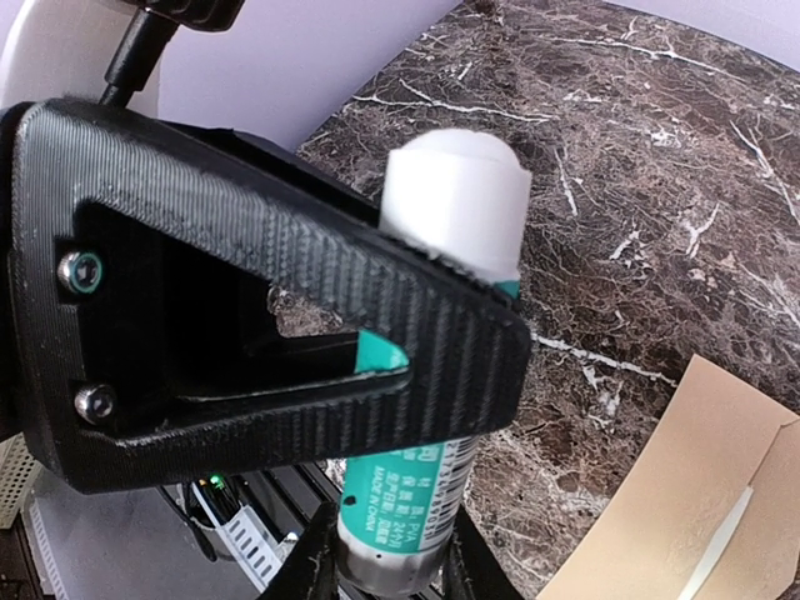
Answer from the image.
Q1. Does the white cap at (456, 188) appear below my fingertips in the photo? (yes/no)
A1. No.

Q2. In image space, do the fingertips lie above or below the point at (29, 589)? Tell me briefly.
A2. In the 2D image, the fingertips are above the point at (29, 589).

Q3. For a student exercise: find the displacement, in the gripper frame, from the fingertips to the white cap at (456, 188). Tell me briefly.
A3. It's 8 millimetres to the right, 77 millimetres up and 7 millimetres back.

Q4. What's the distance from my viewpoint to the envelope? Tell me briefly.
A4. Looks like 216 millimetres.

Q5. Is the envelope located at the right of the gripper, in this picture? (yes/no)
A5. Yes

